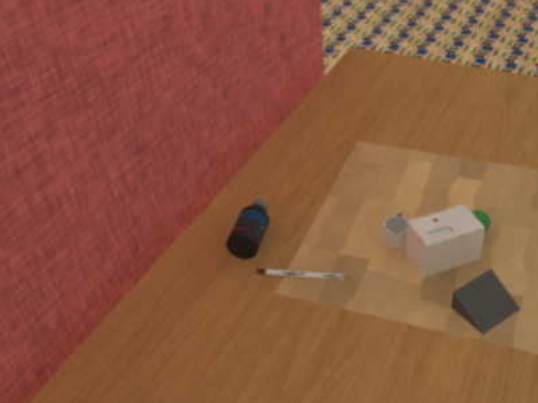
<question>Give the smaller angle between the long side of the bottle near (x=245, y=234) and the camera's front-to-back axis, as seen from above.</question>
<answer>Approximately 20°.</answer>
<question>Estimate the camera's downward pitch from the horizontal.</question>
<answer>Approximately 38°.</answer>
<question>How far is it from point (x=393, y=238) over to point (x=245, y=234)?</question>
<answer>Approximately 9.3 inches.</answer>
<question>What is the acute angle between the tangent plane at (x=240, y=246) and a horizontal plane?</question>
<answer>Approximately 90°.</answer>
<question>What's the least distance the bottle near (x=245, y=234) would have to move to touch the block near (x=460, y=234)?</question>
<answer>Approximately 9.1 inches.</answer>
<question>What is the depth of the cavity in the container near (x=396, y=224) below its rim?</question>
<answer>Approximately 1.2 inches.</answer>
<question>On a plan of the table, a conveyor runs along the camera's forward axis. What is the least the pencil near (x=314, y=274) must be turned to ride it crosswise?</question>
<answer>Approximately 12°.</answer>
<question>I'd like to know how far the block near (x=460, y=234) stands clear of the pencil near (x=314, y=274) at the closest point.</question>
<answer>Approximately 4.1 inches.</answer>
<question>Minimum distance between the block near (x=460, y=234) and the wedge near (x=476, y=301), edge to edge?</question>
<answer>Approximately 2.0 inches.</answer>
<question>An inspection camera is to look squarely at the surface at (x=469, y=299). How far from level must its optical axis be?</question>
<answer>Approximately 62°.</answer>
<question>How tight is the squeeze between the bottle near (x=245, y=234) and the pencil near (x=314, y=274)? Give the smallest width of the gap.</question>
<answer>Approximately 1.0 inches.</answer>
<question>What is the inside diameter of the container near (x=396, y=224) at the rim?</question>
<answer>Approximately 1.6 inches.</answer>
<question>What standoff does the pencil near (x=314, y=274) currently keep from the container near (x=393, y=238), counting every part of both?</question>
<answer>Approximately 3.8 inches.</answer>
